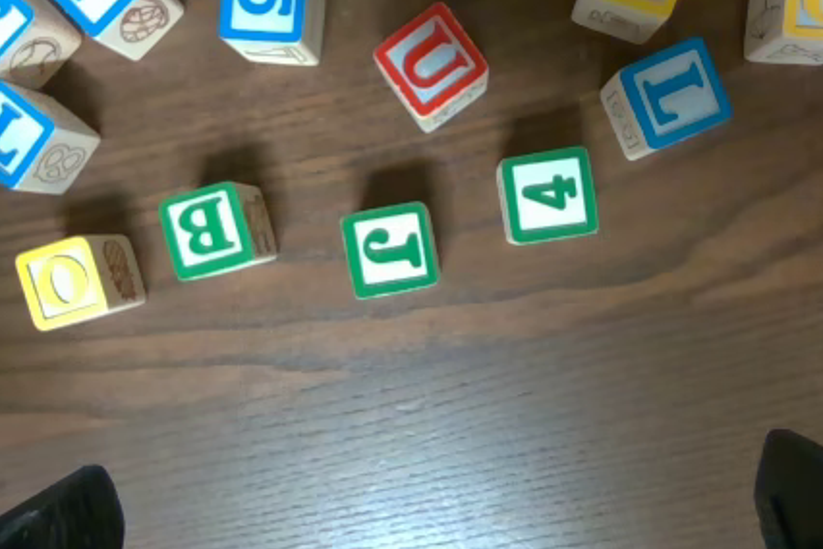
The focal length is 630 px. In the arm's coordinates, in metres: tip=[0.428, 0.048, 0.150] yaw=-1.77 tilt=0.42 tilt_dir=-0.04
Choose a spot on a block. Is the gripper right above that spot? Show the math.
Block: at (431, 60)
Going straight down, the gripper lands at: (447, 360)
Error right in the picture ≈ -0.005 m
Error up in the picture ≈ 0.108 m
Picture right, in the arm's axes = (cos(yaw), sin(yaw)) = (cos(-1.77), sin(-1.77)) = (-0.198, -0.980)
Picture up, in the arm's axes = (-sin(yaw), cos(yaw)) = (0.980, -0.198)
Move = error right × picture right + error up × picture up = -0.005 × (-0.198, -0.980) + 0.108 × (0.980, -0.198) = (0.107, -0.016) m
Goal = tip + move = (0.428, 0.048) + (0.107, -0.016) = (0.535, 0.032) m
Distance to move = √(0.107² + (-0.016)²) = 0.108 m
Lined up (within 0.02 m)? 0.108 ≥ 0.02, so no
